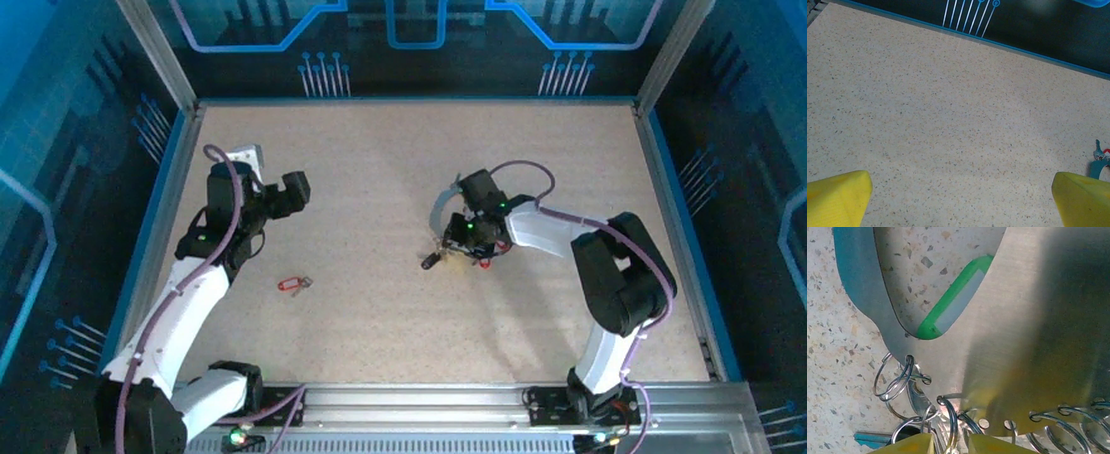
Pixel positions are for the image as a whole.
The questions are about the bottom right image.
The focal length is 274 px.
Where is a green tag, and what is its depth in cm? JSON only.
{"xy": [953, 301], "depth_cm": 9.8}
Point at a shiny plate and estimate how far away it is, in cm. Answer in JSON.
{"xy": [1058, 315], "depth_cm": 8.1}
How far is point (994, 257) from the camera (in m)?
0.085
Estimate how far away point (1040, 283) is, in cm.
8.0
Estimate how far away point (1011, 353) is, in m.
0.090
